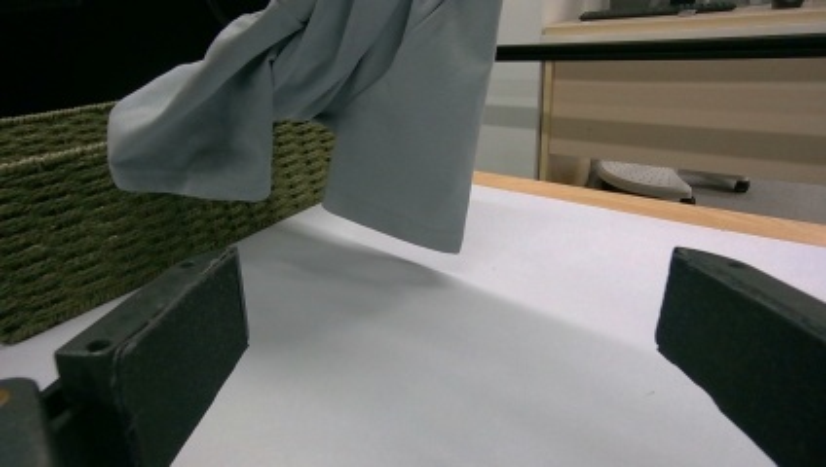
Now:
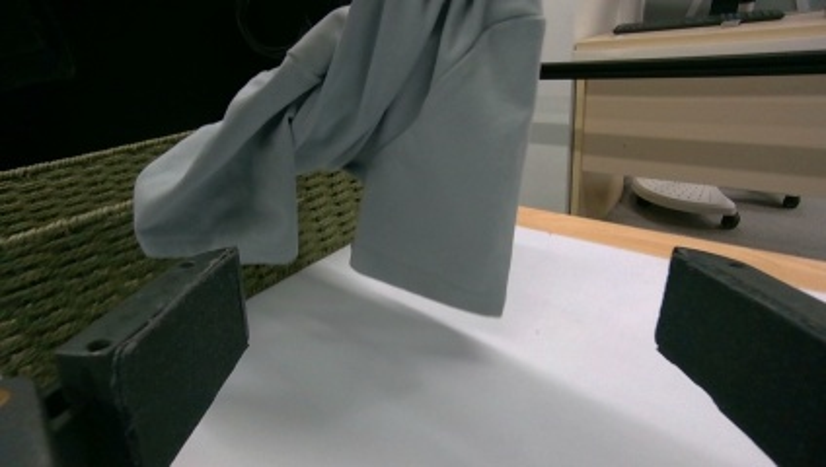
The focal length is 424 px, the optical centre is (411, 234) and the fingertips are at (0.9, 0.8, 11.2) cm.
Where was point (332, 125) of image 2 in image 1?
[310, 71]
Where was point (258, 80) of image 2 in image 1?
[240, 22]
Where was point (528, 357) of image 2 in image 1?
[486, 287]
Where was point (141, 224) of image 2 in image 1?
[115, 157]
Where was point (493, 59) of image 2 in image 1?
[459, 14]
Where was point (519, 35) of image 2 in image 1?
out of view
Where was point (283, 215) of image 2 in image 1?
[259, 154]
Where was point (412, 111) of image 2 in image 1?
[385, 61]
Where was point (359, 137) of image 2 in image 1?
[334, 83]
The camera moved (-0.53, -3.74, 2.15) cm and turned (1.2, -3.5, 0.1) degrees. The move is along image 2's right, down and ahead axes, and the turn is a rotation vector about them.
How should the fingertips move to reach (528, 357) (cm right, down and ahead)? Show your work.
Match in image 1: (486, 287)
Lens distortion: small
Corrected for the turn = (486, 287) rotated by (-1.2, 3.5, -0.1) degrees = (513, 297)
Parallax in y = 297 - 357 = -60 px
Pixels from centre = 297 - 234 = 63 px
Depth = (focal length · move down - pixels from centre · move ahead) / parallax = (424 · (-3.74) - 63 · 2.15) / (-60) = (-1585.76 - 135.45) / (-60) = -1721.21 / (-60) = 28.7 cm
Right of the camera = (x - centre x) · depth / focal length = (528 - 411) · 28.7 / 424 = 7.9 cm
Down from the camera = (y - centre y) · depth / focal length = (357 - 234) · 28.7 / 424 = 8.3 cm
Offset = (right, down, depth) - fingertips = (7.9, 8.3, 28.7) - (0.9, 0.8, 11.2) = (7.0, 7.5, 17.5) cm
Between the fingers? no
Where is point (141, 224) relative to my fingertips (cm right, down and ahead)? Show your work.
Match in image 1: (115, 157)
Lens distortion: small
Corrected for the turn = (115, 157) rotated by (-1.2, 3.5, -0.1) degrees = (153, 169)
Parallax in y = 169 - 224 = -55 px
Pixels from centre = 169 - 234 = -65 px
Depth = (focal length · move down - pixels from centre · move ahead) / parallax = (424 · (-3.74) - (-65) · 2.15) / (-55) = (-1585.76 - (-139.75)) / (-55) = -1446.01 / (-55) = 26.3 cm
Right of the camera ≈ -16.9 cm
Down from the camera ≈ -0.6 cm
Offset = (right, down, depth) - fingertips = (-16.9, -0.6, 26.3) - (0.9, 0.8, 11.2) = (-17.8, -1.4, 15.1) cm
Between the fingers? no
